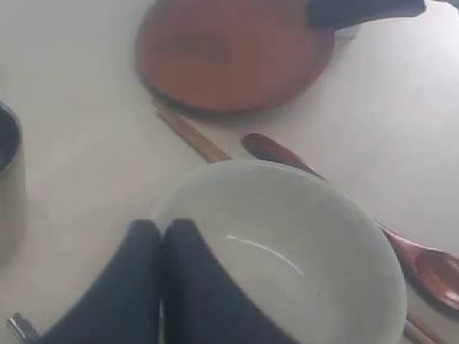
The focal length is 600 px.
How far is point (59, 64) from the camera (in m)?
0.465
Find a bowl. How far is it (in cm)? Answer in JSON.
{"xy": [290, 241], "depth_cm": 35.3}
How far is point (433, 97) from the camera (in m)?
0.496
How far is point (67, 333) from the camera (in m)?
0.074
